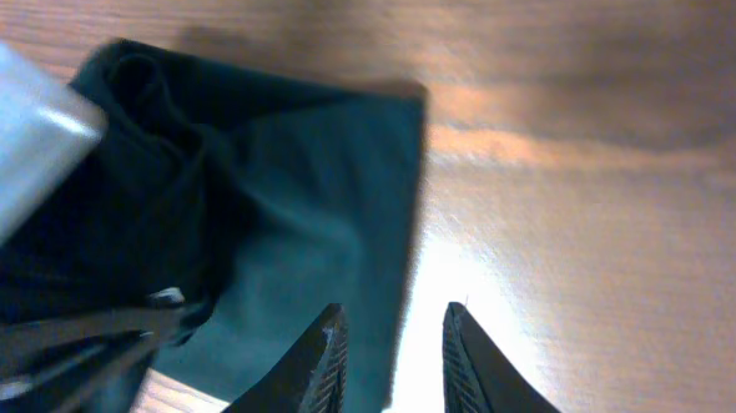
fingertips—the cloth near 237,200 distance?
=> 17.4 cm
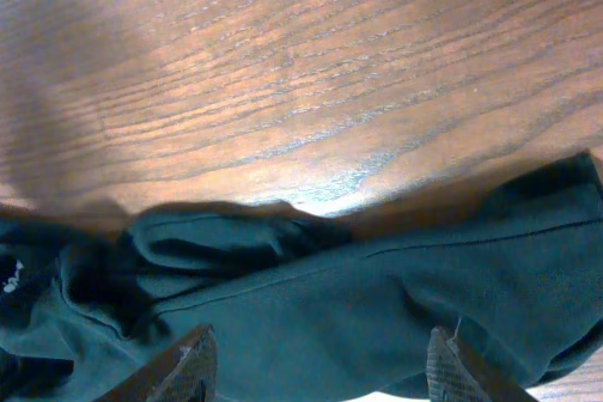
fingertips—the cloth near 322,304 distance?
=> 15.2 cm
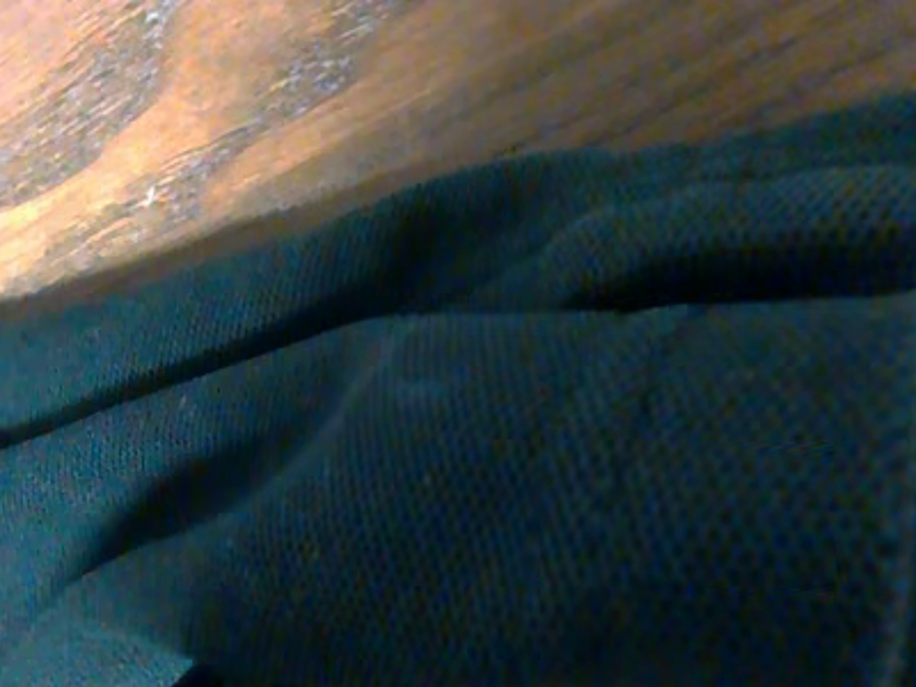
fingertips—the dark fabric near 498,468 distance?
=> 4.7 cm
